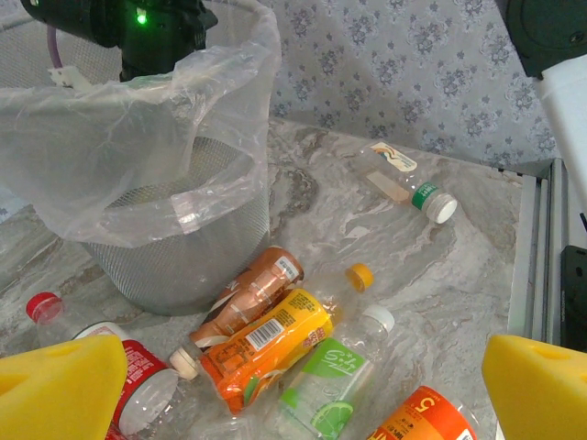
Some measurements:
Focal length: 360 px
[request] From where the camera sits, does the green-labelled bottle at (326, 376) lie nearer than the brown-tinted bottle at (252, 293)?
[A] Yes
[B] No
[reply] [A] Yes
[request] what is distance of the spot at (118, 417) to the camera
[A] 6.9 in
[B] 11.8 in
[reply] [B] 11.8 in
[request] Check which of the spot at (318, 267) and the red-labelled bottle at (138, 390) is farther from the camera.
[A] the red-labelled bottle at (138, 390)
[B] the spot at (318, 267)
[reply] [B] the spot at (318, 267)
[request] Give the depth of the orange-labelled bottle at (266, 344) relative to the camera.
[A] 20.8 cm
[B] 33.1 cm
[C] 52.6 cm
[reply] [B] 33.1 cm
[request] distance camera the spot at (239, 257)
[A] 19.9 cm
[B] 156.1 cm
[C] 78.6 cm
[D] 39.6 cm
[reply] [D] 39.6 cm
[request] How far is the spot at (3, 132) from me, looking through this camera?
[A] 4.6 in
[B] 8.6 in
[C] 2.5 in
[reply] [B] 8.6 in
